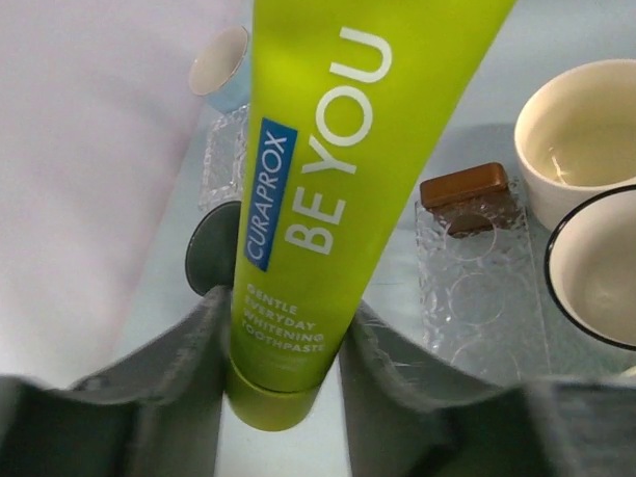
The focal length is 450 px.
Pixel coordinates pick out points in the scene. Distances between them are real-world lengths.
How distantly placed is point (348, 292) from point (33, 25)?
24.13 inches

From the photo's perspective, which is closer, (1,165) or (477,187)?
(477,187)

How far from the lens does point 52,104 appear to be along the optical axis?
54.3 centimetres

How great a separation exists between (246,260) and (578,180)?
332 millimetres

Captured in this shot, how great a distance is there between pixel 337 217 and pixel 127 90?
0.64 meters

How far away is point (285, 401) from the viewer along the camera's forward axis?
0.389 ft

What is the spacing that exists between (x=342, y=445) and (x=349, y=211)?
1.168 ft

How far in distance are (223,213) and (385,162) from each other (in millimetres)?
347

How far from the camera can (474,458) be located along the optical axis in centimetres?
5.3

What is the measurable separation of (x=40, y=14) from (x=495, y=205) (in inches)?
22.24

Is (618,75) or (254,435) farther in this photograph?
(254,435)

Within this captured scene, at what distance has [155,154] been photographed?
25.98 inches

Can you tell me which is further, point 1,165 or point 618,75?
point 1,165

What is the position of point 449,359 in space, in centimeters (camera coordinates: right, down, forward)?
(10.5, 9.7, 36.3)

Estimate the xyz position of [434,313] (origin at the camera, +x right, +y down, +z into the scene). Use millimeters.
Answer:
(98, 63, 383)

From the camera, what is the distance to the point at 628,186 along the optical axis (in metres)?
0.25

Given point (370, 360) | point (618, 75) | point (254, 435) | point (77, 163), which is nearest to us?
point (370, 360)

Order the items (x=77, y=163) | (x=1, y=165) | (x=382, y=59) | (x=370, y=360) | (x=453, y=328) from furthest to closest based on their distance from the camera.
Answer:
(x=77, y=163) > (x=1, y=165) > (x=453, y=328) > (x=370, y=360) > (x=382, y=59)

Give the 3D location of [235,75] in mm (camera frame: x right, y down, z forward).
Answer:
(-81, -158, 429)

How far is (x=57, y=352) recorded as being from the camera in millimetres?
569

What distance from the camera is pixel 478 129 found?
1.374 feet

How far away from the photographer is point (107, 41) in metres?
0.59

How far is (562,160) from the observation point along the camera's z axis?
1.159ft
